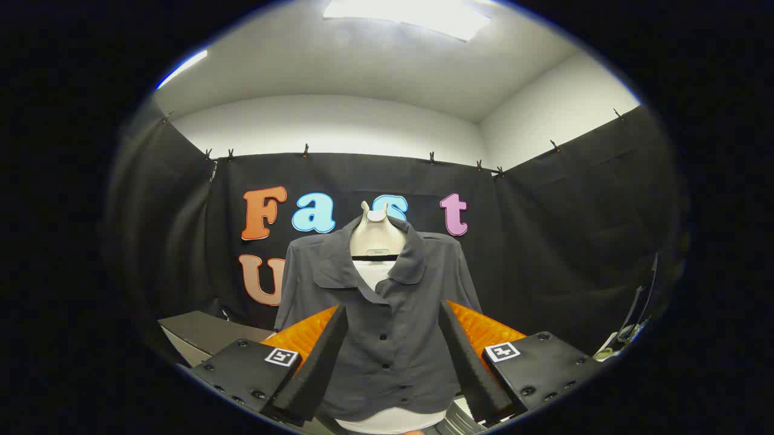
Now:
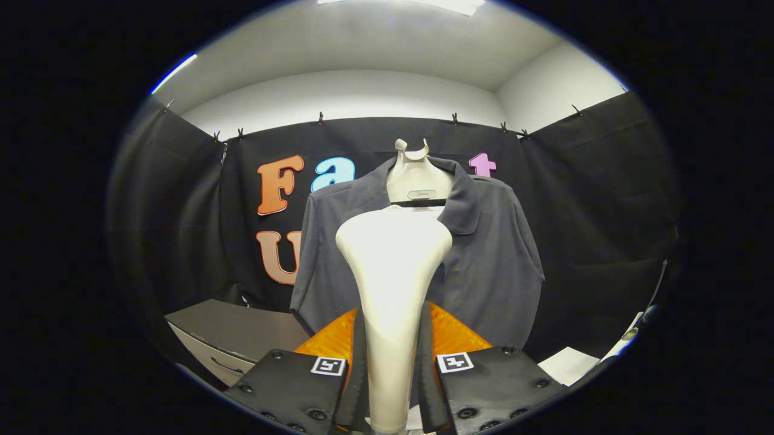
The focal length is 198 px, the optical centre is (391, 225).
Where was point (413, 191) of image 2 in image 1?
[371, 250]
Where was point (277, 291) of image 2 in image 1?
[255, 308]
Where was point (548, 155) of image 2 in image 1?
[520, 193]
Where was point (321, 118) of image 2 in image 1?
[307, 150]
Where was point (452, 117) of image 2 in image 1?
[429, 156]
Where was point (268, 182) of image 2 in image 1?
[252, 209]
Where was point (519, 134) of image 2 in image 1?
[493, 172]
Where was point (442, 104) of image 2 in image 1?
[425, 138]
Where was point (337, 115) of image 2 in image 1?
[321, 148]
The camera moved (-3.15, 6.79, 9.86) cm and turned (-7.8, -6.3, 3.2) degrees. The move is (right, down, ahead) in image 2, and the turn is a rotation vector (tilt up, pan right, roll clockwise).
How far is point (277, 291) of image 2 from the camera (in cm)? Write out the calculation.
Same point in image 1: (255, 308)
Lens distortion: too large to triangulate
Depth by eye: about 90.6 cm
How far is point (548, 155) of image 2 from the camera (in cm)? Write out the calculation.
Same point in image 1: (520, 193)
Lens distortion: too large to triangulate
Depth by eye: about 91.5 cm
